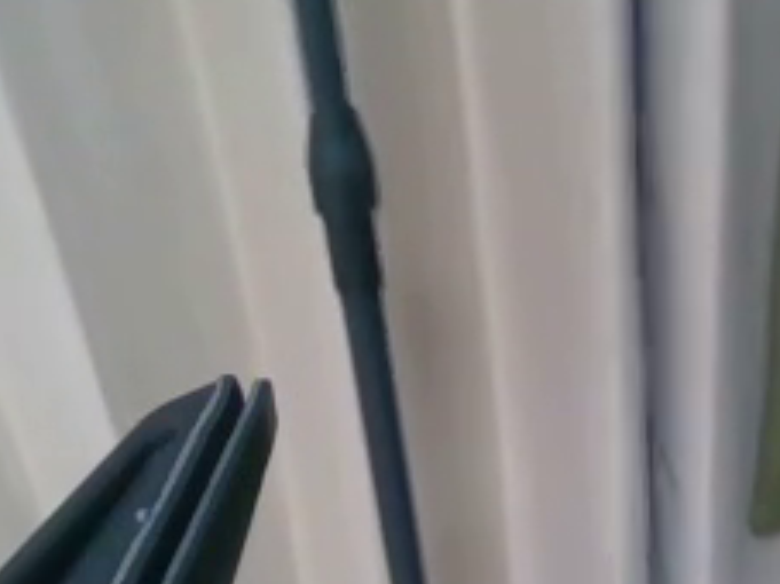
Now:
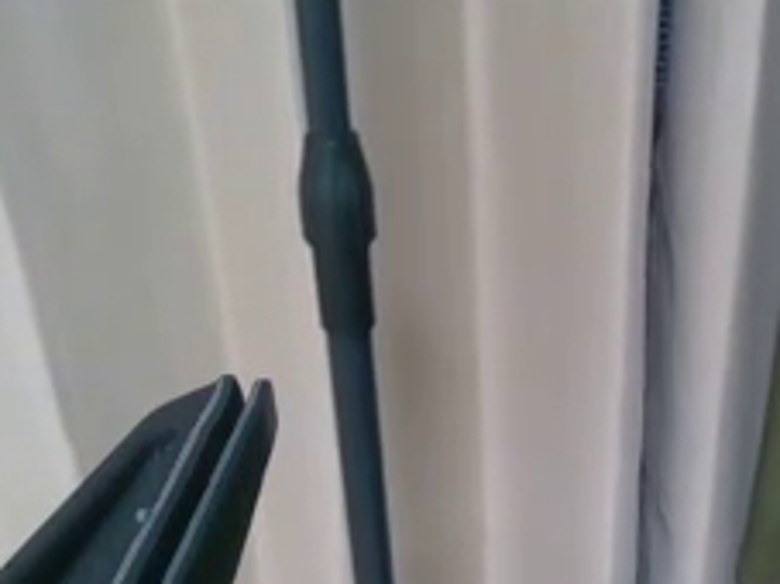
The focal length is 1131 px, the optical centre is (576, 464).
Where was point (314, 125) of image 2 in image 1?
[316, 102]
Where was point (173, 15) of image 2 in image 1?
[181, 18]
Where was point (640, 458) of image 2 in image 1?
[646, 410]
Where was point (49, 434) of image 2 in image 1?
[93, 408]
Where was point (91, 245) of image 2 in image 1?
[119, 239]
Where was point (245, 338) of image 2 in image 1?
[267, 319]
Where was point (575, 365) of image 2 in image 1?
[578, 325]
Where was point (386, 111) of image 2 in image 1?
[385, 95]
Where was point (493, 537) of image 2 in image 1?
[513, 498]
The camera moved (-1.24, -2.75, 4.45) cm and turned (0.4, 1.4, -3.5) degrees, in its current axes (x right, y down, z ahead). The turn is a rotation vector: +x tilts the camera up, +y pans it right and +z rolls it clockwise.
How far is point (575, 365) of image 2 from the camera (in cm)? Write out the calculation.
Match in image 1: (578, 325)
Lens distortion: small
Without the rotation = (578, 325) rotated by (-0.4, -1.4, 3.5) degrees = (559, 333)
Disparity in y = 333 - 365 = -32 px
Pixels from centre = 333 - 464 = -131 px
Depth = (focal length * move down - pixels from centre * move ahead) / disparity = (1131 * (-2.75) - (-131) * 4.45) / (-32) = (-3110.25 - (-582.95)) / (-32) = -2527.3 / (-32) = 79.0 cm
